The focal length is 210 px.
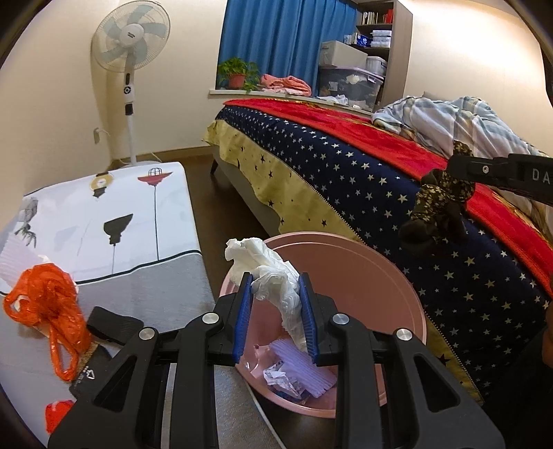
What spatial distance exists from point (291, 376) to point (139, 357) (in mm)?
357

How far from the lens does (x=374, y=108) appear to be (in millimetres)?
2025

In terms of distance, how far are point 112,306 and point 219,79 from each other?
1.763m

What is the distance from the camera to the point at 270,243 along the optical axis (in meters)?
0.289

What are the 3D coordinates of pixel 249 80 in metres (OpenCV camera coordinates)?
(-0.235, -1.242, 1.509)

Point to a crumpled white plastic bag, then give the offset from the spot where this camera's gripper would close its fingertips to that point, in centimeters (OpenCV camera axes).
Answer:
[273, 276], offset (-0.1, -0.9, -2.6)

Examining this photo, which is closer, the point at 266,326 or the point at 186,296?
the point at 186,296

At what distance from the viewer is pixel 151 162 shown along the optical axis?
1215 mm

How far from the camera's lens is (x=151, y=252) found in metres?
0.230

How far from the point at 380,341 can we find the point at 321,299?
3.4 cm

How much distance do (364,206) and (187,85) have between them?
1409 millimetres

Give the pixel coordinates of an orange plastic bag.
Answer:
[45, 304]

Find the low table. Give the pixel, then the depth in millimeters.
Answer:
[104,213], 276 millimeters

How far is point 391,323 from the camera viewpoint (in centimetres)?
25.1

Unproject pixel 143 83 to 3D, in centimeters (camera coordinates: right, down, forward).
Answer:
(-84.6, -90.7, 92.7)

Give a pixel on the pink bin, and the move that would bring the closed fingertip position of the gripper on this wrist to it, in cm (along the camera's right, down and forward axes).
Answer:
(366, 283), offset (13.9, 5.4, 16.9)

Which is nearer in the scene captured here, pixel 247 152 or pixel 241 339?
pixel 241 339

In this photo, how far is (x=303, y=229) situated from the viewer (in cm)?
43.0

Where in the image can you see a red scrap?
[56,414]

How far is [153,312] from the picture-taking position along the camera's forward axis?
16.9 cm

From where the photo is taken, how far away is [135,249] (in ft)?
0.756

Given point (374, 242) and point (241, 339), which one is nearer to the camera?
point (241, 339)
